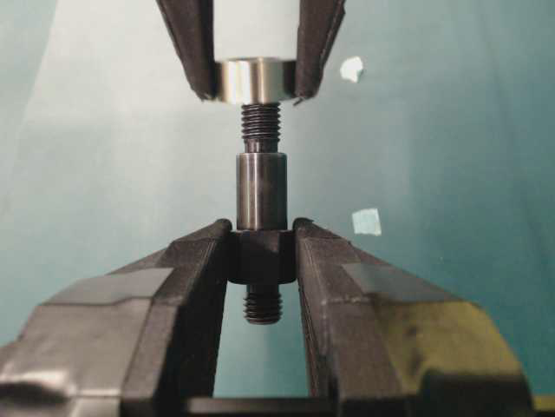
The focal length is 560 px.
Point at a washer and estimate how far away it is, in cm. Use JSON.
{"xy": [253, 79], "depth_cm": 15.0}
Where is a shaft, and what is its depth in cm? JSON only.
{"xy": [260, 186], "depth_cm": 15.7}
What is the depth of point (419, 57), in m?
0.26
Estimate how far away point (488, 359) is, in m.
0.07
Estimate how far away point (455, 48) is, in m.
0.25
